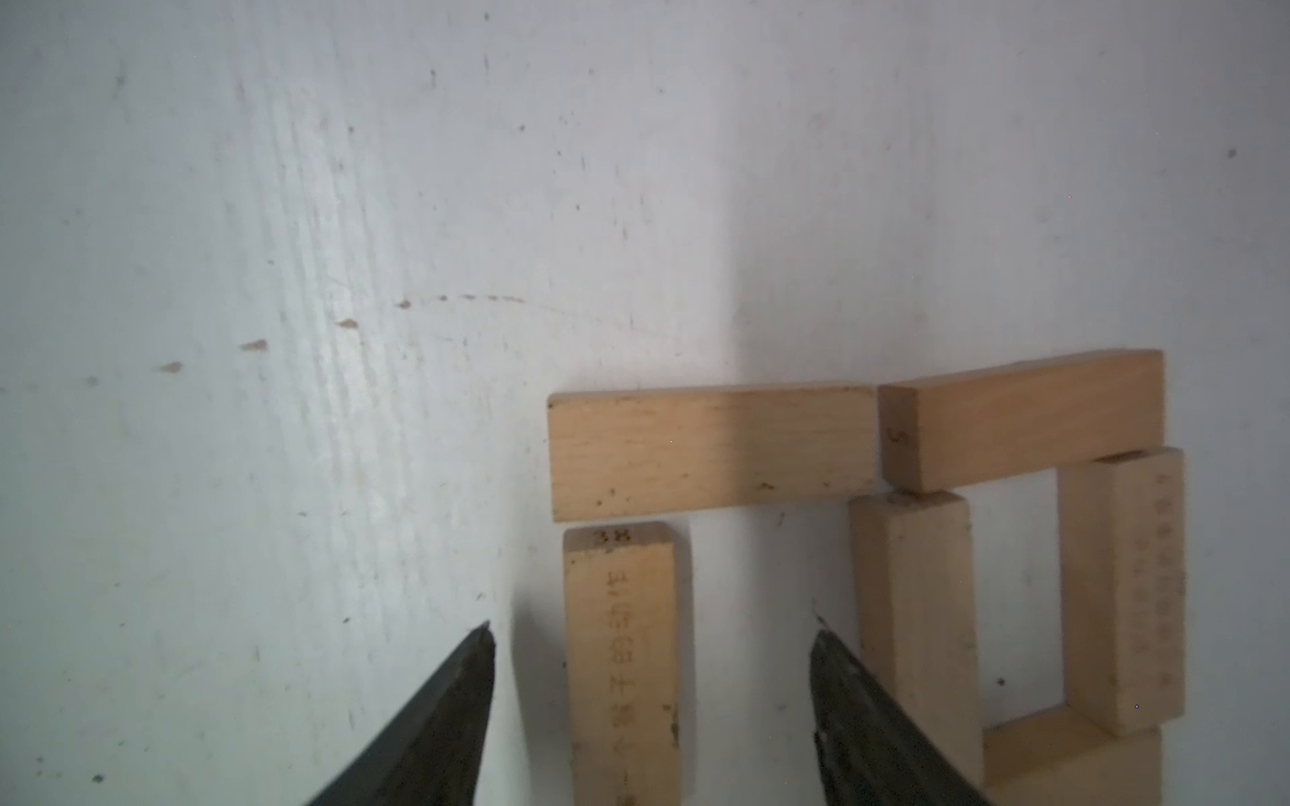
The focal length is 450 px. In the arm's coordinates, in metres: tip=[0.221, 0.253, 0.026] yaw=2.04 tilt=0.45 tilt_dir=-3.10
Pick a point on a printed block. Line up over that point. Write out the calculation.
Printed block: pixel (620, 663)
Where the gripper would land: (639, 643)
Gap right in the image ~ -0.005 m
Gap up in the image ~ -0.003 m
Image right, in the arm's axes = (cos(yaw), sin(yaw)) = (cos(2.04), sin(2.04)) = (-0.452, 0.892)
Image up, in the arm's axes = (-sin(yaw), cos(yaw)) = (-0.892, -0.452)
Move = gap right * image right + gap up * image up = -0.005 * (-0.452, 0.892) + (-0.003) * (-0.892, -0.452) = (0.005, -0.003) m
Target = tip + move = (0.221, 0.253) + (0.005, -0.003) = (0.226, 0.250) m
Length of the move = sqrt(0.005**2 + (-0.003)**2) = 0.006 m
Lined up already (within 0.02 m)? 0.006 < 0.02, so yes
